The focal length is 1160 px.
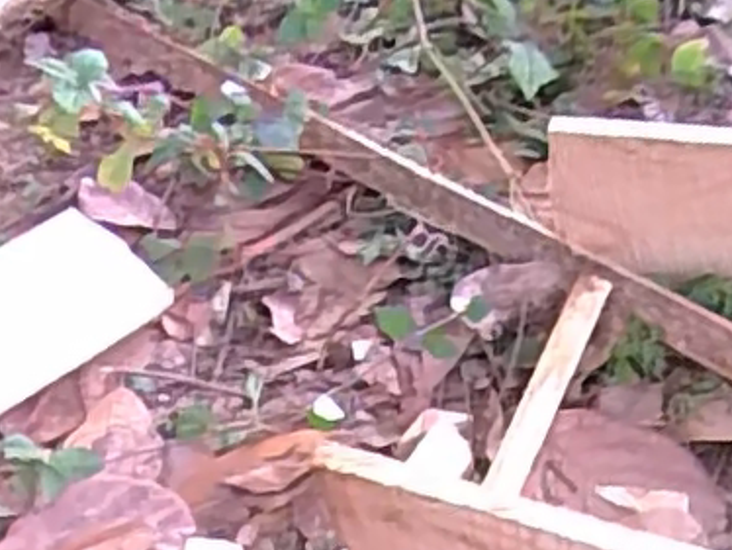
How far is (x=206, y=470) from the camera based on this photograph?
66.2cm

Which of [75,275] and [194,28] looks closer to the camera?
[75,275]

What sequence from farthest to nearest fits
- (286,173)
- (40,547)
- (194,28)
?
(194,28), (286,173), (40,547)

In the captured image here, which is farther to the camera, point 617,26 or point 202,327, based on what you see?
point 617,26

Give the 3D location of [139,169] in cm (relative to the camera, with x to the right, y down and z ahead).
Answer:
(-16.6, -7.7, 87.5)

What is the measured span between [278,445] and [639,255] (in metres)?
0.252

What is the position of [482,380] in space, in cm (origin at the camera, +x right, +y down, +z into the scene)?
(7.0, 6.3, 68.9)

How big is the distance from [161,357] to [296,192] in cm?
16.6

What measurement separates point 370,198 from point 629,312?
0.222m

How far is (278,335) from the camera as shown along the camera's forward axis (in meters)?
0.756

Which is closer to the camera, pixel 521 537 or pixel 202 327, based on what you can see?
pixel 521 537

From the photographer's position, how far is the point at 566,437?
0.636 meters

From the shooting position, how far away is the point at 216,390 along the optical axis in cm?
71.8

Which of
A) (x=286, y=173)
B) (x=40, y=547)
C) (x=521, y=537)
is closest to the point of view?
(x=521, y=537)

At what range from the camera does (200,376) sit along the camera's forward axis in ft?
2.405

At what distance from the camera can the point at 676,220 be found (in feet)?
2.241

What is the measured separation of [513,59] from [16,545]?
0.478 metres

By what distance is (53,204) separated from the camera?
0.869 metres

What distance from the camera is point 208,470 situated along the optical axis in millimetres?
662

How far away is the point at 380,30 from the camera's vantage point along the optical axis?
38.41 inches

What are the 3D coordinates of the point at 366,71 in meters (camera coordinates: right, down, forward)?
(0.002, -0.165, 0.955)

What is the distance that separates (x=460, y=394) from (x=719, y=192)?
0.191m

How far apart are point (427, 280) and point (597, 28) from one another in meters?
0.296
